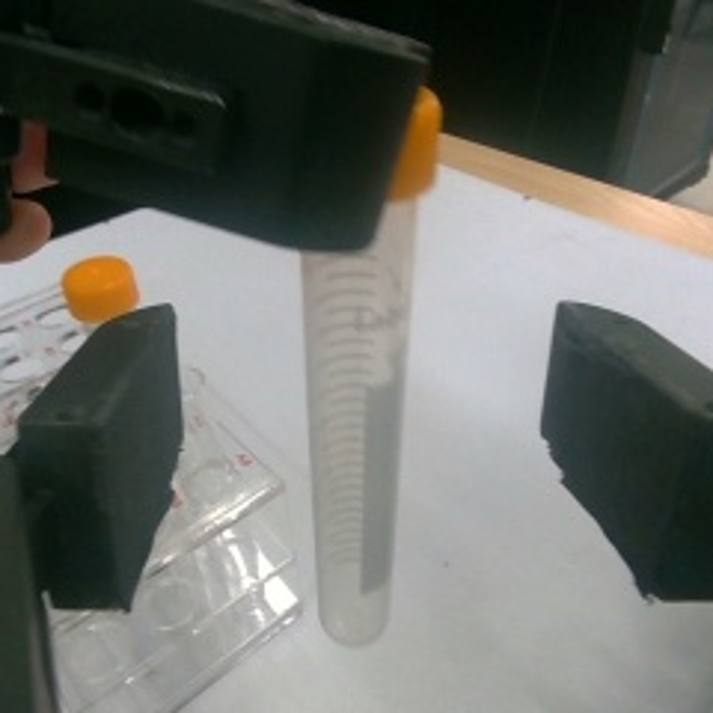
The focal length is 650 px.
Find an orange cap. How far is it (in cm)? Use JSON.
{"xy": [102, 289], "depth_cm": 18.4}
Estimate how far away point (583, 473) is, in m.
0.089
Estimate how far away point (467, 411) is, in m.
0.309
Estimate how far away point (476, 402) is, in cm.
31.4
